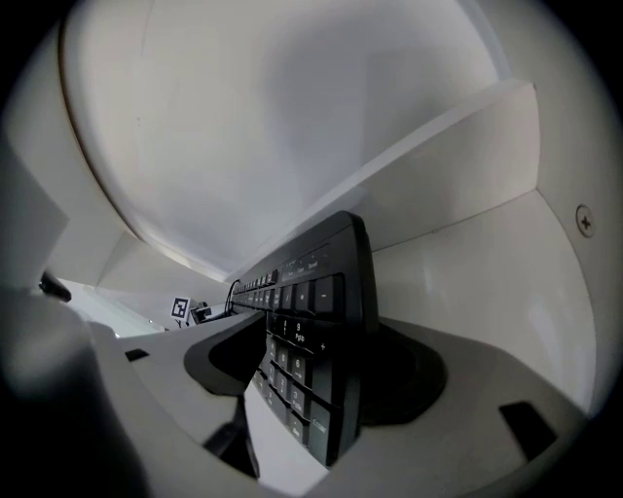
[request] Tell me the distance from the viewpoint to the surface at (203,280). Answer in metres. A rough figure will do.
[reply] 0.48 metres
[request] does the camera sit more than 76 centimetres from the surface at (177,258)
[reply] no
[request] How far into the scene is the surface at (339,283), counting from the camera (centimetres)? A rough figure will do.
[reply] 8 centimetres
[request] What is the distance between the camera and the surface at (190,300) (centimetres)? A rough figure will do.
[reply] 31 centimetres
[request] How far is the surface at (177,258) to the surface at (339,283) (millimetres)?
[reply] 628 millimetres
